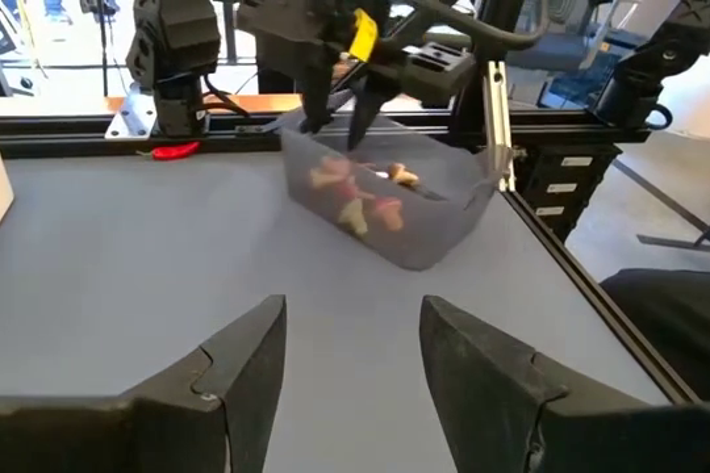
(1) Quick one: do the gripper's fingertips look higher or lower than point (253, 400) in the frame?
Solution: The gripper's fingertips are higher in the frame.
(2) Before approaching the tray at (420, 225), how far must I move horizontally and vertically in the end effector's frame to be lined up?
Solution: Move the gripper 7.1 centimetres to the right and 4.8 centimetres down.
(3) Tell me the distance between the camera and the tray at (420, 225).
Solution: Looks like 33.7 centimetres.
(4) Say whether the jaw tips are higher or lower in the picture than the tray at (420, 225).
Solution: In the picture, the jaw tips appear lower than the tray at (420, 225).
